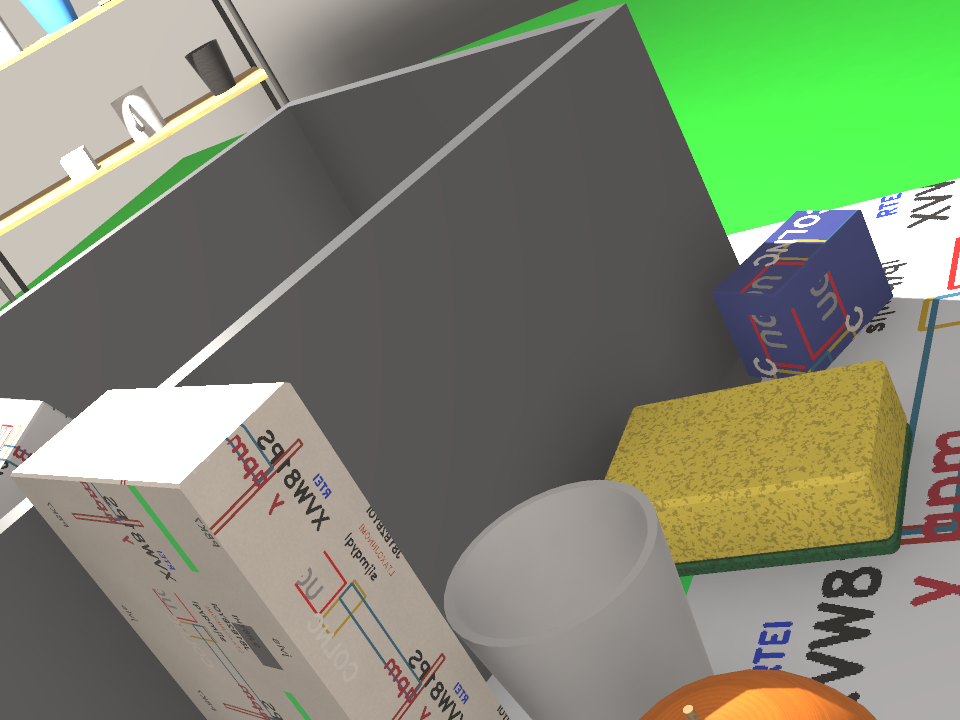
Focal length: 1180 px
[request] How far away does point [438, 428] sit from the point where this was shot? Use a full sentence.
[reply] The camera's distance to point [438, 428] comes out to 0.433 metres.
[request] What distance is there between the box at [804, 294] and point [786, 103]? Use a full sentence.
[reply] distance from the box at [804, 294] to point [786, 103] is roughly 2.596 metres
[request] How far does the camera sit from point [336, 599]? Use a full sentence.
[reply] The camera is separated from point [336, 599] by 0.292 metres.
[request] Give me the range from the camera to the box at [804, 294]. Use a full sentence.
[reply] From the look of it, the box at [804, 294] is 0.502 metres from the camera.
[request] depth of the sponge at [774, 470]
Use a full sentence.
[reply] The sponge at [774, 470] has a depth from the camera of 0.412 metres.
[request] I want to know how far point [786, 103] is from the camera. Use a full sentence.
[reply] Point [786, 103] has a depth from the camera of 2.945 metres.
